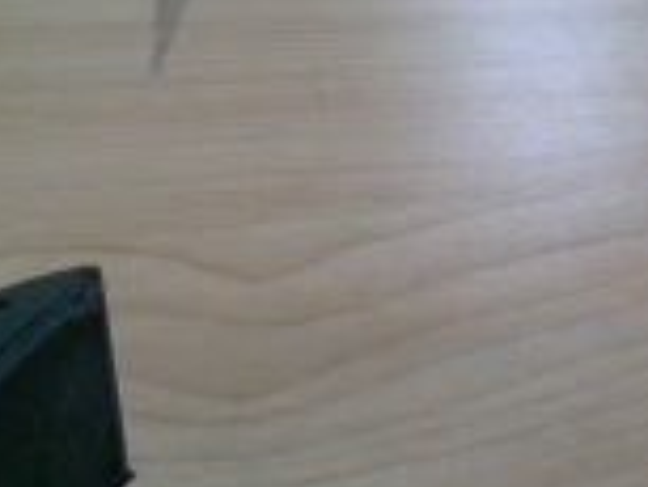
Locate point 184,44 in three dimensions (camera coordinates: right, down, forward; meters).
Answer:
(-0.031, -0.046, 0.223)

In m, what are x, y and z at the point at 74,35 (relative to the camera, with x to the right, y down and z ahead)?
(-0.057, -0.049, 0.229)

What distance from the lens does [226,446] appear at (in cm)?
14.1

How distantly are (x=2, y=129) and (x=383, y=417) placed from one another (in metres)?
0.11

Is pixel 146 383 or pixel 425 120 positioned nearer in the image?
pixel 146 383

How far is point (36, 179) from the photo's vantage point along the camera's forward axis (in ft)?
0.63

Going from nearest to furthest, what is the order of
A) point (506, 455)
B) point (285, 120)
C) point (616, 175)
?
point (506, 455) < point (616, 175) < point (285, 120)

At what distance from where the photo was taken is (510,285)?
0.16m

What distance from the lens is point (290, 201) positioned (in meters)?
0.18

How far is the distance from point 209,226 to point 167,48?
63mm

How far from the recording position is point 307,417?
0.470 feet

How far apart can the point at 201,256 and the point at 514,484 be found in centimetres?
7.2

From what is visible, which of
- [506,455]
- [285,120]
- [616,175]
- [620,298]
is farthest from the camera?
[285,120]

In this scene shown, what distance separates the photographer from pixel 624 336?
0.15 metres

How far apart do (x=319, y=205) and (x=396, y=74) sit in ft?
0.15

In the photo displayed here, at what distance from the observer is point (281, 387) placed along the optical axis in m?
0.15

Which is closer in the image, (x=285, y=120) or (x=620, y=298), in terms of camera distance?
(x=620, y=298)

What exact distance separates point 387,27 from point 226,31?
0.125ft

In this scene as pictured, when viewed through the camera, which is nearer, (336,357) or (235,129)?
(336,357)

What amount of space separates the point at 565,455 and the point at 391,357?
33 millimetres

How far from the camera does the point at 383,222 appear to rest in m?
0.17

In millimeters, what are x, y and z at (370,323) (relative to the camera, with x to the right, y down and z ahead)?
(8, 14, 156)

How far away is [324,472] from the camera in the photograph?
136 millimetres
